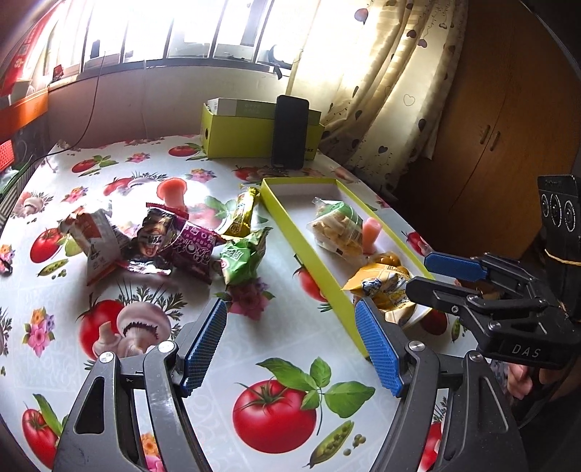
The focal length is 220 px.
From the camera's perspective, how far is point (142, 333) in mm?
156

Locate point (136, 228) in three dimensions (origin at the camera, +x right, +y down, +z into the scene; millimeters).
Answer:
(-194, -20, 236)

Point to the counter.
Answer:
(225, 391)

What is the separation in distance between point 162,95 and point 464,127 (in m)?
1.16

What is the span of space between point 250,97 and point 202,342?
725mm

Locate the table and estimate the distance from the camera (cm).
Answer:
(217, 370), 15.7 cm

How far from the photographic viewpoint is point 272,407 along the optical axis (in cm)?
14.5

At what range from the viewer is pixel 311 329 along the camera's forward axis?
208 mm

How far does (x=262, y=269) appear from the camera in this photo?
24.8cm

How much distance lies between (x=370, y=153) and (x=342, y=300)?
0.85 m

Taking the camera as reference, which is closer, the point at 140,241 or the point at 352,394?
the point at 352,394

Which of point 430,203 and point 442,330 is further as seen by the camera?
point 430,203

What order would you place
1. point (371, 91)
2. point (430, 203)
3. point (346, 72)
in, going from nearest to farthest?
1. point (346, 72)
2. point (371, 91)
3. point (430, 203)

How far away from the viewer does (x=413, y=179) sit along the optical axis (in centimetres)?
93.7

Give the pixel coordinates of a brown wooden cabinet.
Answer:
(508,120)

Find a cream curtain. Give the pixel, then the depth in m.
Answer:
(381,84), 0.600 m

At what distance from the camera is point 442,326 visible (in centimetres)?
24.4

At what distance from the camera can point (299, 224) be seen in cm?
32.0

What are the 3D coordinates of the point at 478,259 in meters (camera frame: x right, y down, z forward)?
(0.162, 0.013, 0.140)

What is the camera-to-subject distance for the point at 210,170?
38.5 centimetres

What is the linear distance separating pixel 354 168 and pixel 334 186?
0.49m
